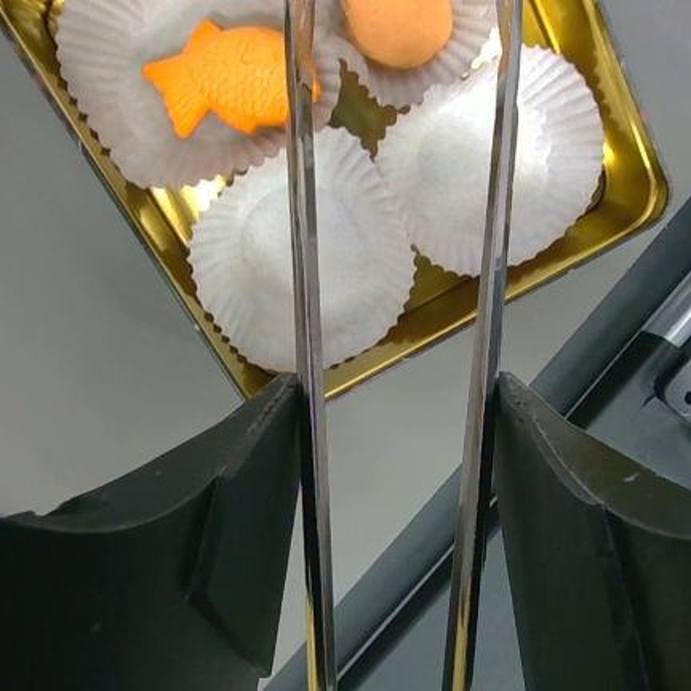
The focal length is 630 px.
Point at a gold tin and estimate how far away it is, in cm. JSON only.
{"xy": [623, 163], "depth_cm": 23.9}
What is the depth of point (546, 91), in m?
0.24
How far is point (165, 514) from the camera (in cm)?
6.7
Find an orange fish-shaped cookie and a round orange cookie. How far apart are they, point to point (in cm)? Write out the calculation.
Orange fish-shaped cookie: pixel (224, 75), depth ≈ 21.7 cm
Round orange cookie: pixel (399, 10), depth ≈ 22.2 cm
Offset in the image plane ≈ 6.6 cm
Depth offset = 22.2 − 21.7 = 0.5 cm
Straight-line distance = √(offset in the image plane² + depth offset²) = √(6.6² + 0.5²) = 6.6 cm
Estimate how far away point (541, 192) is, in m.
0.25
